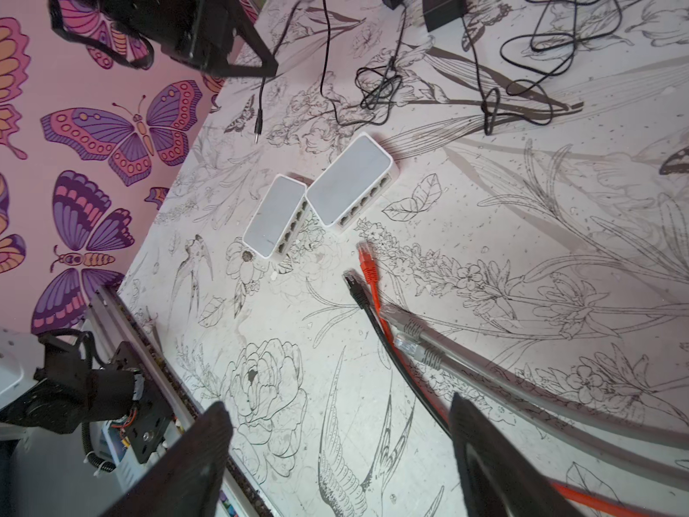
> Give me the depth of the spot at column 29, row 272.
0.536 meters
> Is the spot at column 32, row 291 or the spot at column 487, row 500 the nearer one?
the spot at column 487, row 500
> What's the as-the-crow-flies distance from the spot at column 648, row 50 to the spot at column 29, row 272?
0.914 meters
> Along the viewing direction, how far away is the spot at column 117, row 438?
0.432 meters
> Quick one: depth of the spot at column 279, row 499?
0.284 meters
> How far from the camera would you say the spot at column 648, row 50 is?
0.242 meters
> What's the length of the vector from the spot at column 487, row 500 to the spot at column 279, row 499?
0.276 meters
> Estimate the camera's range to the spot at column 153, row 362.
0.448 meters
